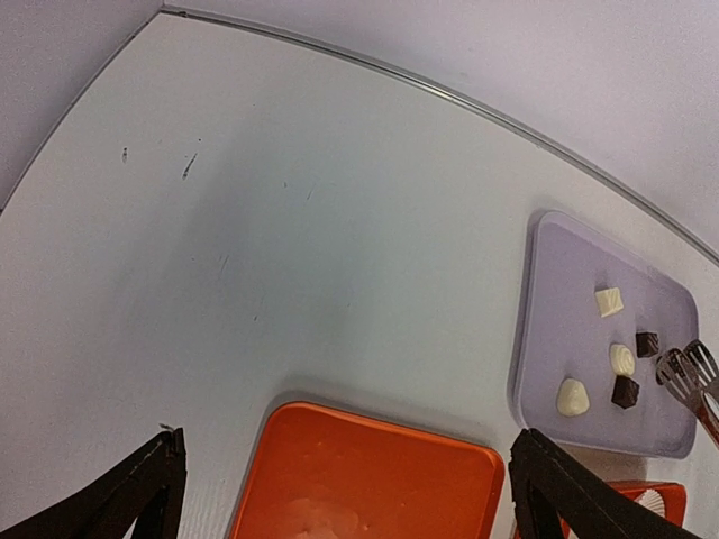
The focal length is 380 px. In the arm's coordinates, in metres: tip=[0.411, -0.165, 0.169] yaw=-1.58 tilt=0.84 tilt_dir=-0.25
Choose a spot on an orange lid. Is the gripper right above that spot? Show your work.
Orange lid: at (335, 474)
Spot straight below the gripper: (285, 425)
Gap right in the picture ≈ 0.035 m
Gap up in the picture ≈ -0.035 m
Picture right, in the arm's axes = (cos(yaw), sin(yaw)) = (cos(-1.58), sin(-1.58)) = (-0.009, -1.000)
Picture up, in the arm's axes = (-sin(yaw), cos(yaw)) = (1.000, -0.009)
Move = gap right · picture right + gap up · picture up = 0.035 · (-0.009, -1.000) + (-0.035) · (1.000, -0.009) = (-0.035, -0.035) m
Target = tip + move = (0.411, -0.165) + (-0.035, -0.035) = (0.376, -0.200) m
Length of the move = √((-0.035)² + (-0.035)²) = 0.049 m
Lined up (within 0.02 m)? 0.049 ≥ 0.02, so no
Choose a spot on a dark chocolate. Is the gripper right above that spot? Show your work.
Dark chocolate: at (625, 395)
Spot straight below the gripper: (285, 425)
Gap right in the picture ≈ 0.316 m
Gap up in the picture ≈ 0.001 m
Picture right, in the arm's axes = (cos(yaw), sin(yaw)) = (cos(-1.58), sin(-1.58)) = (-0.009, -1.000)
Picture up, in the arm's axes = (-sin(yaw), cos(yaw)) = (1.000, -0.009)
Move = gap right · picture right + gap up · picture up = 0.316 · (-0.009, -1.000) + 0.001 · (1.000, -0.009) = (-0.002, -0.316) m
Target = tip + move = (0.411, -0.165) + (-0.002, -0.316) = (0.409, -0.481) m
Length of the move = √((-0.002)² + (-0.316)²) = 0.316 m
Lined up (within 0.02 m)? 0.316 ≥ 0.02, so no
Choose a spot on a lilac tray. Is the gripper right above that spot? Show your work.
Lilac tray: at (567, 339)
Spot straight below the gripper: (285, 425)
Gap right in the picture ≈ 0.250 m
Gap up in the picture ≈ 0.062 m
Picture right, in the arm's axes = (cos(yaw), sin(yaw)) = (cos(-1.58), sin(-1.58)) = (-0.009, -1.000)
Picture up, in the arm's axes = (-sin(yaw), cos(yaw)) = (1.000, -0.009)
Move = gap right · picture right + gap up · picture up = 0.250 · (-0.009, -1.000) + 0.062 · (1.000, -0.009) = (0.060, -0.251) m
Target = tip + move = (0.411, -0.165) + (0.060, -0.251) = (0.471, -0.416) m
Length of the move = √(0.060² + (-0.251)²) = 0.258 m
Lined up (within 0.02 m)? 0.258 ≥ 0.02, so no
